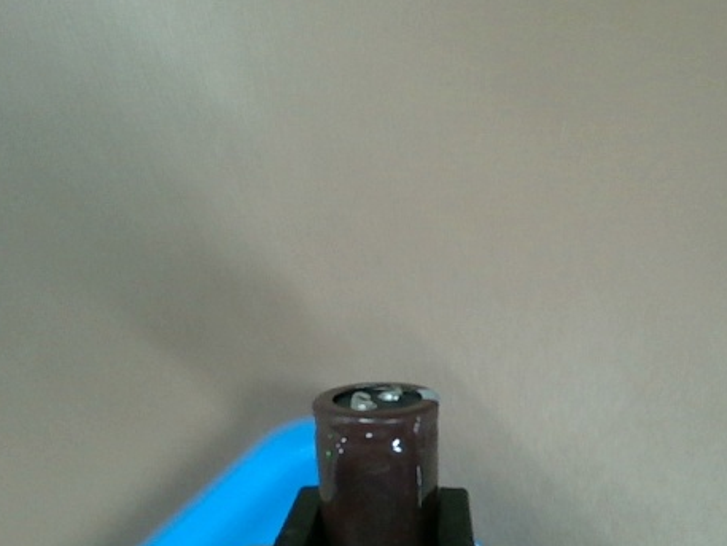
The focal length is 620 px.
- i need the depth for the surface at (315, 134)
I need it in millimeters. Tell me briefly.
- Around 279 millimetres.
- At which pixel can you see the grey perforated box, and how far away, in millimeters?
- I can't spot any grey perforated box.
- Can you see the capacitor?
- yes
